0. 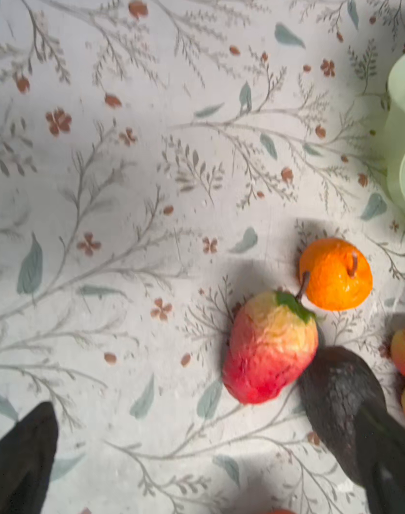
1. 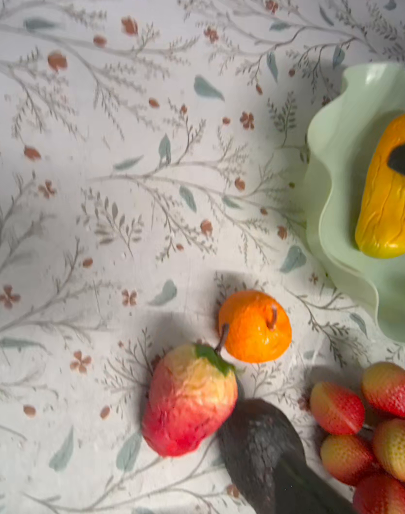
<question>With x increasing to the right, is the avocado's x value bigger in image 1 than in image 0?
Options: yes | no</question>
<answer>no</answer>
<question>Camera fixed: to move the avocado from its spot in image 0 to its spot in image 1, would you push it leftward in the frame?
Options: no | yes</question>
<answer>yes</answer>
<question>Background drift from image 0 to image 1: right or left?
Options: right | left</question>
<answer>left</answer>
